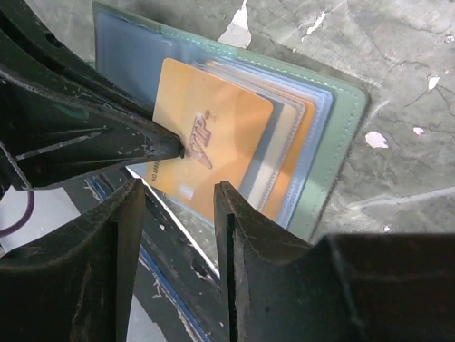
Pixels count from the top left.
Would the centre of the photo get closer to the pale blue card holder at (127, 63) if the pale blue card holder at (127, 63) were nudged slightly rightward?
yes

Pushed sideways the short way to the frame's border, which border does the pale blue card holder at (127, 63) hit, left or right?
left

